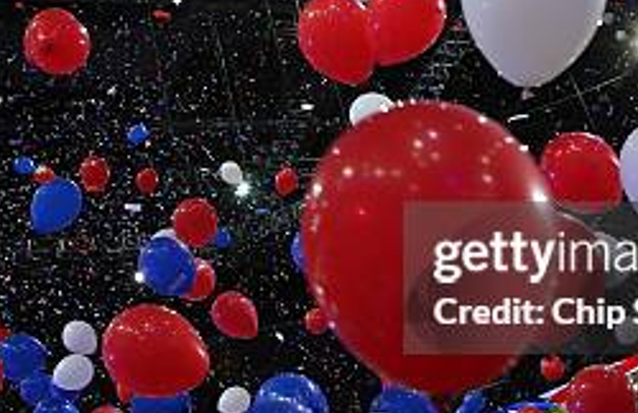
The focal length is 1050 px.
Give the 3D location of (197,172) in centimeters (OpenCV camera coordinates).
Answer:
(-97, -28, 843)

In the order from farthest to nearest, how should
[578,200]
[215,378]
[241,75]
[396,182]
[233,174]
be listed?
1. [215,378]
2. [241,75]
3. [233,174]
4. [578,200]
5. [396,182]

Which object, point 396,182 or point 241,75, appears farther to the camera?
point 241,75

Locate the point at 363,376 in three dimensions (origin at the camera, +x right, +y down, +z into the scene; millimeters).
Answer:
(516, 1985, 12744)

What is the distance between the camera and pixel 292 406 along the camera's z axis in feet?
10.5

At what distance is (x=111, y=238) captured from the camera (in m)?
9.44

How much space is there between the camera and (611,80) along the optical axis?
843 centimetres

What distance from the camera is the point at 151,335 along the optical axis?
3315mm

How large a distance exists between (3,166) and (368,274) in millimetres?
6361

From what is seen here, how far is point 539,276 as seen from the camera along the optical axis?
221 cm

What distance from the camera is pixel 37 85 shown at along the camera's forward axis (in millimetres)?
7306

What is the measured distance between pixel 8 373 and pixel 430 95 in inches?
156

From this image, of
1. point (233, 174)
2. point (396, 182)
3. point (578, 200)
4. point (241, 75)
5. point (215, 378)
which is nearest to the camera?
point (396, 182)

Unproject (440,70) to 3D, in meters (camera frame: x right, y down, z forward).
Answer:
(0.88, -0.99, 7.65)

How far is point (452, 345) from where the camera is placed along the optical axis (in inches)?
84.5

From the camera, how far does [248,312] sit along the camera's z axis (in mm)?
4788

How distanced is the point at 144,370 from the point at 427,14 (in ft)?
4.76

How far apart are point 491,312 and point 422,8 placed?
1.47m

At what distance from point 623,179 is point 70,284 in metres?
7.46

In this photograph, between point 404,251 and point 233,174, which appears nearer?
point 404,251

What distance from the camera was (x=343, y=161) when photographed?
6.82 feet

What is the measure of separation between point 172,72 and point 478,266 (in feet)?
19.2

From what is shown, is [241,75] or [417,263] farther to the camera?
[241,75]
